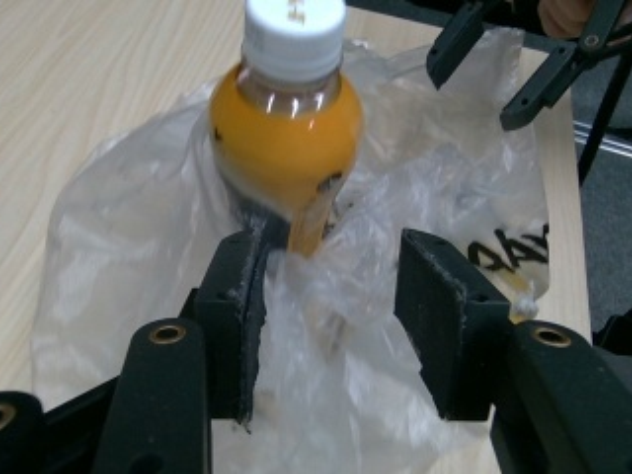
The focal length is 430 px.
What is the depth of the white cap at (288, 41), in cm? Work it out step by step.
Physical size ~ 2.8 cm
Endpoints: (245, 41), (342, 41)
Size in the image = 342 - 245 = 97 px
Distance = focal length * physical size / size in the image = 430 * 2.8 / 97 = 12.4 cm
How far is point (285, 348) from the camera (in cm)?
18.5
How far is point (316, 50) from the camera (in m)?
0.12
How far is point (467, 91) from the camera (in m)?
0.32
